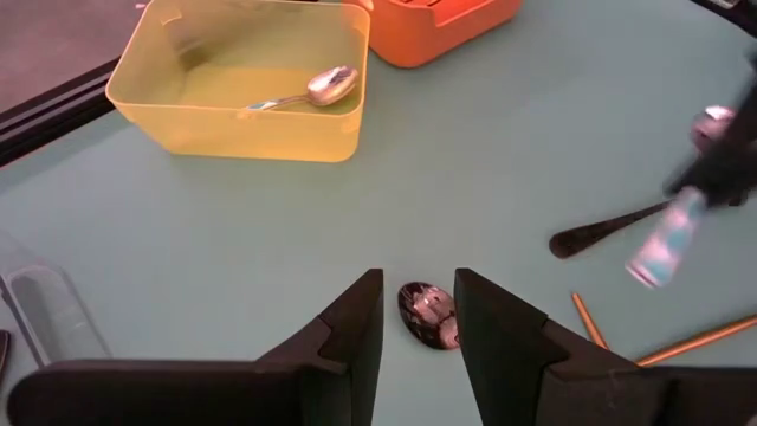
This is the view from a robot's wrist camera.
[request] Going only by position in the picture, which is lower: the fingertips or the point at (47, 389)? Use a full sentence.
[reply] The point at (47, 389) is lower in the picture.
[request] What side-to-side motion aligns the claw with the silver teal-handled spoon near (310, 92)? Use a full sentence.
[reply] The side offset from the fingertips to the silver teal-handled spoon near (310, 92) works out to 7.5 cm to the left.
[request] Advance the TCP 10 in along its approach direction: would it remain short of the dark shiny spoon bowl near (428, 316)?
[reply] no
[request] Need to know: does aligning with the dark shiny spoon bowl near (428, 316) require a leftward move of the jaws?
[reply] no
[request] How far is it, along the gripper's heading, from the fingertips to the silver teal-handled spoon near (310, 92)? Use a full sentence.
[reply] Ignoring sideways offset, the silver teal-handled spoon near (310, 92) is ahead of the fingertips along the gripper's pointing direction by 26.3 cm.
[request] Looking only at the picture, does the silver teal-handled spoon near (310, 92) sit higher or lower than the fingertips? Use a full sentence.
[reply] The silver teal-handled spoon near (310, 92) is higher in the picture.
